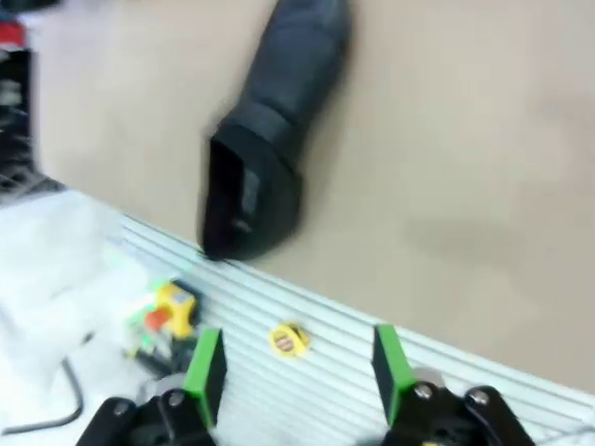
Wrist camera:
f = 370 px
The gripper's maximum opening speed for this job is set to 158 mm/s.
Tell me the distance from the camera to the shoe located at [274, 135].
The camera is separated from the shoe located at [274, 135] by 10.3 inches.
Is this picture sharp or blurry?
It's rather blurry, with soft edges on most of the objects.
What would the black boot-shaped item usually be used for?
Wearing on a foot
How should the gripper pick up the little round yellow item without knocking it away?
Center the fingers on either side of it and close them slowly and gently.
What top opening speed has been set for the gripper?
The gripper's maximum opening speed is 158 mm/s.
